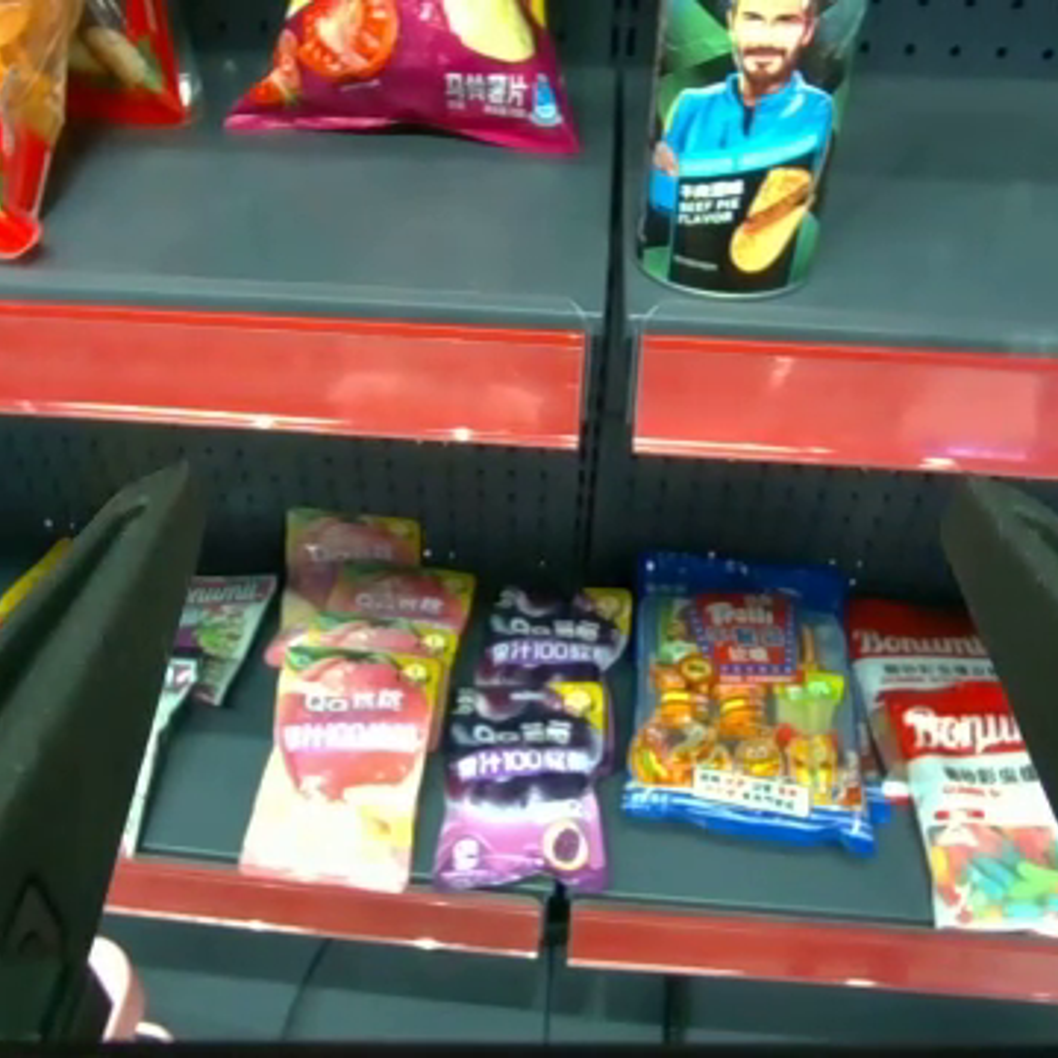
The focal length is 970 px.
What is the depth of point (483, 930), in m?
0.602
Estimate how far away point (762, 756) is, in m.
0.639
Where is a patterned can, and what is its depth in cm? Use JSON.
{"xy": [753, 54], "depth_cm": 29.5}
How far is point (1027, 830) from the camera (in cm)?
61.5
